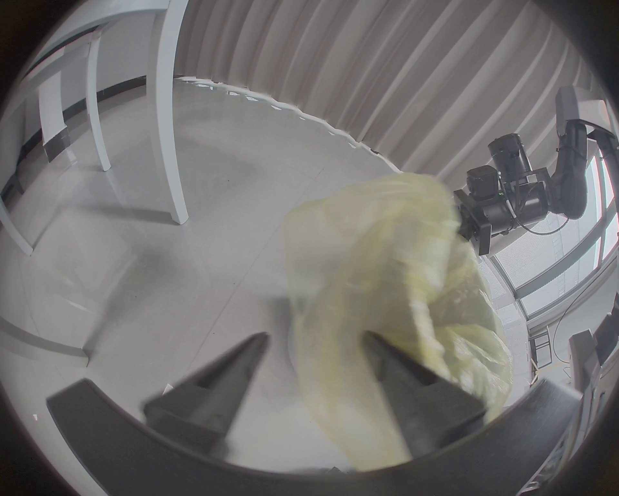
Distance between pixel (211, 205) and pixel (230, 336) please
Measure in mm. 280 mm
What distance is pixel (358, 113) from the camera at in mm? 871 mm
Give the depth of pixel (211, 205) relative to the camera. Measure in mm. 342 mm
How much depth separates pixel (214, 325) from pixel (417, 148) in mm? 637 mm
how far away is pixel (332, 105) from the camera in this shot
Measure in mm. 889 mm
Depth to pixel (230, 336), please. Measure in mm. 233 mm
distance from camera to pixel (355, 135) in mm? 966 mm
